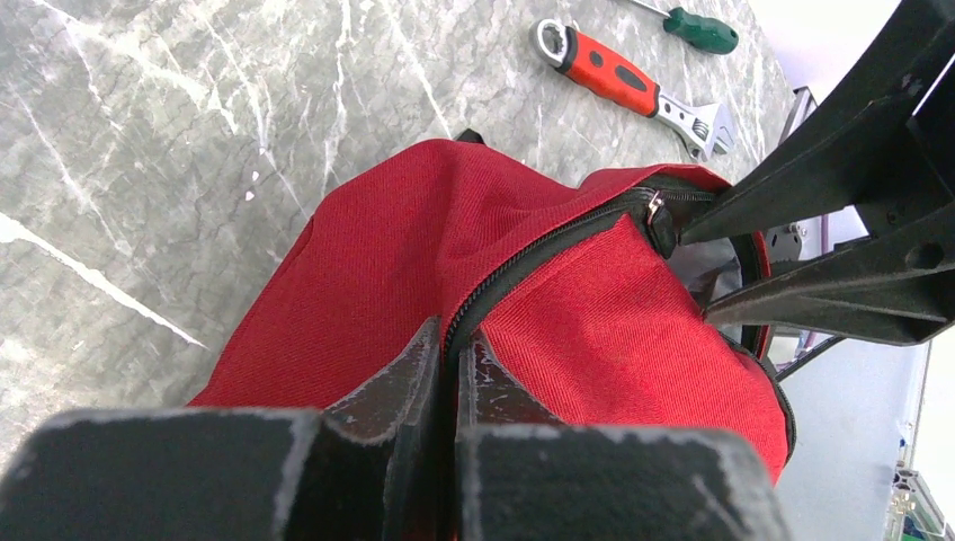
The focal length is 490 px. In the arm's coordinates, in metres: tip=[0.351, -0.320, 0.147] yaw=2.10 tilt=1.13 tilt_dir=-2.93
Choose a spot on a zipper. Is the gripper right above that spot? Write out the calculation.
Zipper: pixel (541, 254)
Going straight down, the gripper lands at: (329, 334)
Error right in the picture ≈ 0.017 m
Error up in the picture ≈ 0.023 m
Picture right, in the arm's axes = (cos(yaw), sin(yaw)) = (cos(2.10), sin(2.10)) = (-0.505, 0.863)
Picture up, in the arm's axes = (-sin(yaw), cos(yaw)) = (-0.863, -0.505)
Move = error right × picture right + error up × picture up = 0.017 × (-0.505, 0.863) + 0.023 × (-0.863, -0.505) = (-0.028, 0.003) m
Goal = tip + move = (0.351, -0.320) + (-0.028, 0.003) = (0.323, -0.317) m
Distance to move = √((-0.028)² + 0.003²) = 0.028 m
Lined up (within 0.02 m)? 0.028 ≥ 0.02, so no
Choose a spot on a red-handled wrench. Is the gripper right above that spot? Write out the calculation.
Red-handled wrench: pixel (631, 86)
Going straight down, the gripper lands at: (329, 334)
Error right in the picture ≈ 0.221 m
Error up in the picture ≈ 0.201 m
Picture right, in the arm's axes = (cos(yaw), sin(yaw)) = (cos(2.10), sin(2.10)) = (-0.505, 0.863)
Picture up, in the arm's axes = (-sin(yaw), cos(yaw)) = (-0.863, -0.505)
Move = error right × picture right + error up × picture up = 0.221 × (-0.505, 0.863) + 0.201 × (-0.863, -0.505) = (-0.285, 0.089) m
Goal = tip + move = (0.351, -0.320) + (-0.285, 0.089) = (0.066, -0.231) m
Distance to move = √((-0.285)² + 0.089²) = 0.299 m
Lined up (within 0.02 m)? 0.299 ≥ 0.02, so no
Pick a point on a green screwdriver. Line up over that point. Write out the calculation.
Green screwdriver: pixel (698, 30)
Going straight down, the gripper lands at: (329, 334)
Error right in the picture ≈ 0.313 m
Error up in the picture ≈ 0.284 m
Picture right, in the arm's axes = (cos(yaw), sin(yaw)) = (cos(2.10), sin(2.10)) = (-0.505, 0.863)
Picture up, in the arm's axes = (-sin(yaw), cos(yaw)) = (-0.863, -0.505)
Move = error right × picture right + error up × picture up = 0.313 × (-0.505, 0.863) + 0.284 × (-0.863, -0.505) = (-0.403, 0.127) m
Goal = tip + move = (0.351, -0.320) + (-0.403, 0.127) = (-0.052, -0.193) m
Distance to move = √((-0.403)² + 0.127²) = 0.423 m
Lined up before the move (within 0.02 m)? 0.423 ≥ 0.02, so no
